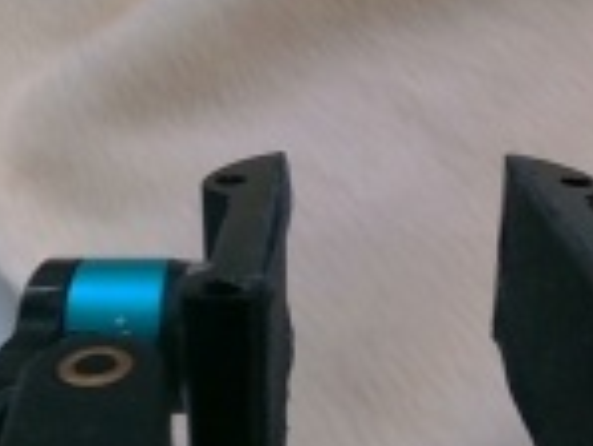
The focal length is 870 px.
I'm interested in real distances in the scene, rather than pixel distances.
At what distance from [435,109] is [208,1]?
63mm

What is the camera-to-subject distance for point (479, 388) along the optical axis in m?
0.177

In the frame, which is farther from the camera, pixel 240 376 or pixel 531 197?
pixel 531 197

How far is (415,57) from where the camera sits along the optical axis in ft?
0.720

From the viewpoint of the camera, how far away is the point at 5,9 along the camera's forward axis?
222mm

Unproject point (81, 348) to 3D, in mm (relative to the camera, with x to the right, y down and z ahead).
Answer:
(-18, 11, 75)

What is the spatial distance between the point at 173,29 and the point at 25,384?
0.512 feet

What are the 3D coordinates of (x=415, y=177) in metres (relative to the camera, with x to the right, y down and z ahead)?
(0.028, -0.011, 0.204)

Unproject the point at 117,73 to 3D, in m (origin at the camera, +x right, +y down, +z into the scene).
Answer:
(-0.044, -0.036, 0.210)

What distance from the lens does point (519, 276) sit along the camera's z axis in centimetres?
10.6

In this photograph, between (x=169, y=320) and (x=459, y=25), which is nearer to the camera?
(x=169, y=320)

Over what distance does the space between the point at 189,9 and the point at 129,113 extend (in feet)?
0.101

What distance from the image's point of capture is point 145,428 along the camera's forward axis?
6.5 centimetres

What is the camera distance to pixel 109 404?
68 mm

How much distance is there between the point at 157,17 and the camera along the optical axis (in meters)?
0.215

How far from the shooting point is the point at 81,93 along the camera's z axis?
0.208 metres

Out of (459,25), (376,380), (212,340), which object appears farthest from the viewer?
(459,25)

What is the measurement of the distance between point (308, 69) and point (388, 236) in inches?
1.96

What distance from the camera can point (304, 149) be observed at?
20.9cm

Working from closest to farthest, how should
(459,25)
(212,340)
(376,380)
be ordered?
(212,340), (376,380), (459,25)

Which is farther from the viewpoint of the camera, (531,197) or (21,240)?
(21,240)

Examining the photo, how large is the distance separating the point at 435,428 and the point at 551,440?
84 millimetres
